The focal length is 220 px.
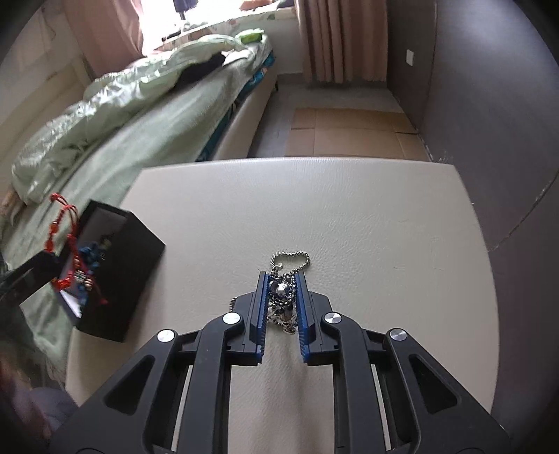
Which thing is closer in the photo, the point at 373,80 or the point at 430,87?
the point at 430,87

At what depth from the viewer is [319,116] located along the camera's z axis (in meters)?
1.068

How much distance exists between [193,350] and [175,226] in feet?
0.554

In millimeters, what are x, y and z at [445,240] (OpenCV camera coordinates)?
(145, 14, 147)

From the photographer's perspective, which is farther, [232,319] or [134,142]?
[134,142]

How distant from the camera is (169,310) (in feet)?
0.513

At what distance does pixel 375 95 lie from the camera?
3.809 ft

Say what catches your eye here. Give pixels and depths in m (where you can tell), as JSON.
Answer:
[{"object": "box", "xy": [119, 279], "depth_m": 0.140}, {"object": "bracelet", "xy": [53, 228]}, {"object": "cream table", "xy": [349, 217], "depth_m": 0.179}, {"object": "silver chain necklace", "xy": [290, 258]}]

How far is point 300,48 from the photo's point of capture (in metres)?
1.092

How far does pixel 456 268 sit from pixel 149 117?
2.159ft

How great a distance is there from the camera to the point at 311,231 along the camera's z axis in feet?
0.585

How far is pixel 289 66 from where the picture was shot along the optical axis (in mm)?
1283

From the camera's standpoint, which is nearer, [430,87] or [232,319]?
[232,319]

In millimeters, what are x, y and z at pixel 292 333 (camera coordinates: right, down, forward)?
(9, 76, 135)

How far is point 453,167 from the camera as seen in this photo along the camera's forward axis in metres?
0.185

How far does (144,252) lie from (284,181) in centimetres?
15.3

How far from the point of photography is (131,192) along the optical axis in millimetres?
257

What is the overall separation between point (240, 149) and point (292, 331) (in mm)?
696
